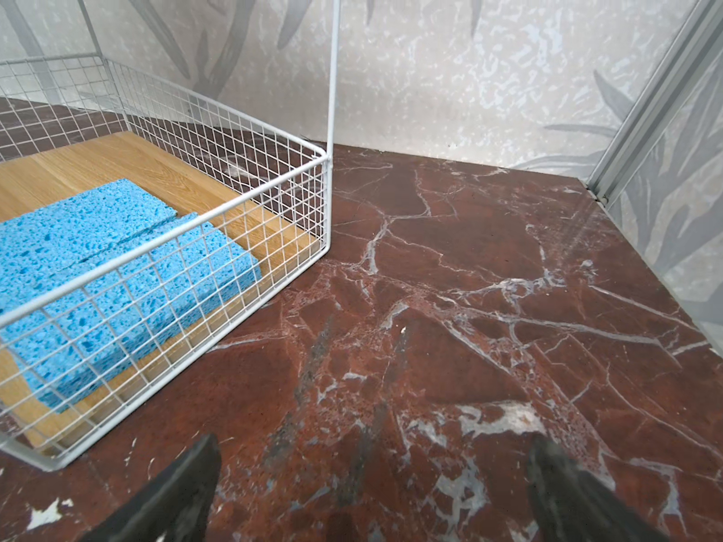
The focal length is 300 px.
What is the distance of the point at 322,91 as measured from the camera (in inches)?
16.57

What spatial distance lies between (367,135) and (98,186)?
319mm

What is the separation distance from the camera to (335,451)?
0.161 metres

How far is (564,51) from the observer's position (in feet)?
1.199

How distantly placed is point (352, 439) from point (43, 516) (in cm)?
13.7

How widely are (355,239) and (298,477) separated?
18.1 cm

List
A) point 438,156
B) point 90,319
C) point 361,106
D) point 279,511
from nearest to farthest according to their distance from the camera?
point 279,511 → point 90,319 → point 361,106 → point 438,156

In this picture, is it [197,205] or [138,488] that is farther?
[197,205]

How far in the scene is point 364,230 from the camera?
294 mm

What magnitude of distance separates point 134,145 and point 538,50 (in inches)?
18.94

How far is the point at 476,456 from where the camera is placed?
16.5cm

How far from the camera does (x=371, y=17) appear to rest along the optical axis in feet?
1.202

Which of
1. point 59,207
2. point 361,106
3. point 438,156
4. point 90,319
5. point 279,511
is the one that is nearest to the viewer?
point 279,511

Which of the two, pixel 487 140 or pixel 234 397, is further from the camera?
pixel 487 140

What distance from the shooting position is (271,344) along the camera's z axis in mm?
201

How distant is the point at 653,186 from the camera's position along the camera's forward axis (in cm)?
38.1

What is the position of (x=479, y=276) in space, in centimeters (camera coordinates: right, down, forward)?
(10.3, 0.5, 26.4)

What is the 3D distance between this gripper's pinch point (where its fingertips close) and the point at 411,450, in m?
0.085

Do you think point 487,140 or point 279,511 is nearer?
point 279,511

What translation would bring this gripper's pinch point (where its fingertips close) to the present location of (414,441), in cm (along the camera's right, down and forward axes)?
(2.8, 3.7, 7.4)

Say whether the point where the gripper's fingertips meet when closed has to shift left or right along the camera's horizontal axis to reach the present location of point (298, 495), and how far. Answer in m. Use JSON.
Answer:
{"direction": "left", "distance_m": 0.031}

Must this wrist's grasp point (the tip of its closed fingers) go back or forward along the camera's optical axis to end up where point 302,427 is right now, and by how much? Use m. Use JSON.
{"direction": "forward", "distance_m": 0.074}

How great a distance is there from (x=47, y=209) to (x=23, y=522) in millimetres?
196

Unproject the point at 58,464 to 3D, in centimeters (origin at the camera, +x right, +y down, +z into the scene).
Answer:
(-13.9, 8.3, 14.3)

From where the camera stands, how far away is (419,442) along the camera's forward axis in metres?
0.167

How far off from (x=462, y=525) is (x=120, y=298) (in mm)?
215

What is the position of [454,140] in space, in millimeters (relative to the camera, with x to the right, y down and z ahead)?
(136, -179, 444)
